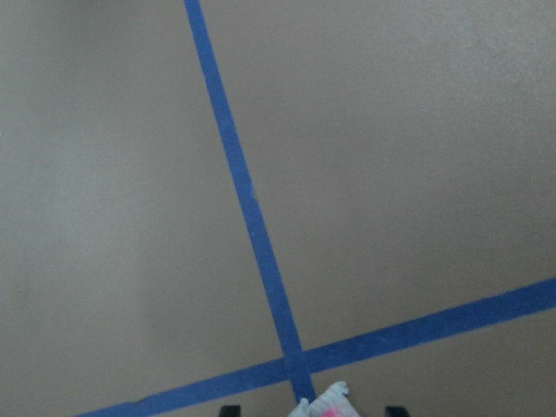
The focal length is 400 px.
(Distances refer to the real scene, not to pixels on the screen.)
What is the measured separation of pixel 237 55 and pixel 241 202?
0.086 meters

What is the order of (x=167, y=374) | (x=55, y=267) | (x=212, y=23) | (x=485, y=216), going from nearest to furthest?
(x=485, y=216) → (x=167, y=374) → (x=212, y=23) → (x=55, y=267)

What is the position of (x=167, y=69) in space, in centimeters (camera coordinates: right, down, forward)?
(-6.9, -8.5, 25.0)

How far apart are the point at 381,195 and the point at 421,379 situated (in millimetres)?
79

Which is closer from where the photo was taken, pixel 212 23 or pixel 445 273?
pixel 445 273

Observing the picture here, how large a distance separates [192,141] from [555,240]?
18.2 centimetres

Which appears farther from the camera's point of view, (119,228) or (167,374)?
(119,228)

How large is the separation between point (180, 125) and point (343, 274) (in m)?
0.131

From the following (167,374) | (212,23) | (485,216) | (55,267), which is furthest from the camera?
(55,267)

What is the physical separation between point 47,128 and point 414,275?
269 mm

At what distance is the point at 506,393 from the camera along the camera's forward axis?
150mm

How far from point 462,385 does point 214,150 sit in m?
0.163

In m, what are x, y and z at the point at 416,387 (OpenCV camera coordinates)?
(0.056, 0.073, 0.163)

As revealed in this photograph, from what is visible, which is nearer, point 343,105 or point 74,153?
point 343,105

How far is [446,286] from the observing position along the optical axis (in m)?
0.165

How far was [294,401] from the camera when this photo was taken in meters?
0.182

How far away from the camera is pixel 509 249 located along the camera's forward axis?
15.7cm

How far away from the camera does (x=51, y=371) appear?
0.249 meters

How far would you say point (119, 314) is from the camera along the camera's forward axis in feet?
0.767

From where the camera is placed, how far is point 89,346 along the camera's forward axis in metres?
0.239

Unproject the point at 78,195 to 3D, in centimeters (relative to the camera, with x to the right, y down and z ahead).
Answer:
(-13.2, -0.8, 26.5)

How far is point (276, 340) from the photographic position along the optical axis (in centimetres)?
19.1

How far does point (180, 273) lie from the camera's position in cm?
22.1
